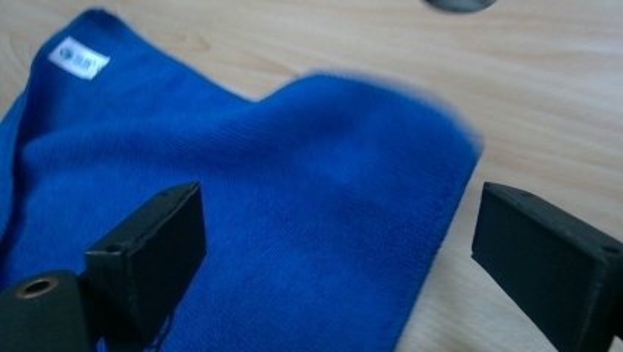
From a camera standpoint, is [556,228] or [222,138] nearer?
[556,228]

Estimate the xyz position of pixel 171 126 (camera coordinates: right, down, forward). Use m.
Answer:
(-0.077, -0.027, 0.175)

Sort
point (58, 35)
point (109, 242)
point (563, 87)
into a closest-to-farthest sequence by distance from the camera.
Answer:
1. point (109, 242)
2. point (563, 87)
3. point (58, 35)

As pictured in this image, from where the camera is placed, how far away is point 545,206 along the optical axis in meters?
0.078

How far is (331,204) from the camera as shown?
149 mm

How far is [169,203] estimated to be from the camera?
8.1cm

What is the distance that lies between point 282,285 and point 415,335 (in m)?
0.056

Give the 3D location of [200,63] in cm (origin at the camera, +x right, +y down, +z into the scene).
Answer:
(-7.4, -7.5, 21.3)

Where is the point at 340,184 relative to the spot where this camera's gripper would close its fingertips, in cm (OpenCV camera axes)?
(0.5, -0.3, 3.9)

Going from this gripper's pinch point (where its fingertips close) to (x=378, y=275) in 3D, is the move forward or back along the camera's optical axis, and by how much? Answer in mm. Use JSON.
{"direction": "forward", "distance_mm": 20}

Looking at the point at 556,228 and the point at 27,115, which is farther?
the point at 27,115

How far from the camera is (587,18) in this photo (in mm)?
178

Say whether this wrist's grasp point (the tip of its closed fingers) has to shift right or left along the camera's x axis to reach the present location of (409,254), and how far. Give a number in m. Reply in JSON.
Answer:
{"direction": "right", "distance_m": 0.033}

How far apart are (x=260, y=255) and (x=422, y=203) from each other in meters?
0.076

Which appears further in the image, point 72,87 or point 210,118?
point 72,87

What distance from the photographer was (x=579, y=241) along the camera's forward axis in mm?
62

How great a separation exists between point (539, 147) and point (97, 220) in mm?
223

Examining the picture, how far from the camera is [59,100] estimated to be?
214 millimetres

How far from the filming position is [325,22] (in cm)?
21.2

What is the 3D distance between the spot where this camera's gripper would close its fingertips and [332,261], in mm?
39

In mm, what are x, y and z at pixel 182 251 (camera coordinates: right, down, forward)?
(-32, 19, 81)

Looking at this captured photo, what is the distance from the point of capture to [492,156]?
0.150 metres

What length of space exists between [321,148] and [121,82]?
0.153 metres

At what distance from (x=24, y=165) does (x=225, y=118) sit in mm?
132

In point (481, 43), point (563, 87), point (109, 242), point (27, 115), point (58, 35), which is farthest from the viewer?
point (58, 35)

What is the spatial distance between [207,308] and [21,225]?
0.122 meters

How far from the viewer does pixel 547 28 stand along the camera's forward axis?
179 mm
